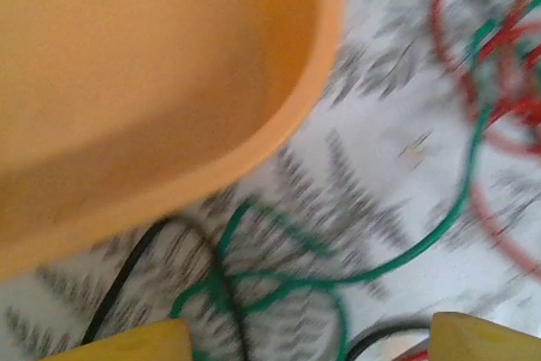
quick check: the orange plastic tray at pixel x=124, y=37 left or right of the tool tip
left
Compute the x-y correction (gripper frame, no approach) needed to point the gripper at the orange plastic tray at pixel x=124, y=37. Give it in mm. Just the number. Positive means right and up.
[-67, 40]
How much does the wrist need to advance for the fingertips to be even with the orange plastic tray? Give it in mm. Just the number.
105
